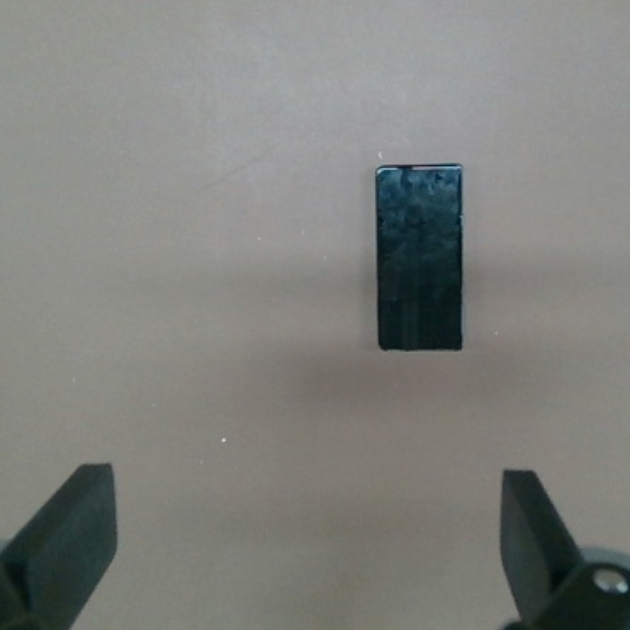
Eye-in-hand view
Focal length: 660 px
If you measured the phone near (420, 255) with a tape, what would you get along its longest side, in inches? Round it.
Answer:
It's about 6 in long.
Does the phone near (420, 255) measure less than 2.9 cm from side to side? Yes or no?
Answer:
No.
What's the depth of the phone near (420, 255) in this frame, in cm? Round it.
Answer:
I'd estimate 55 cm.
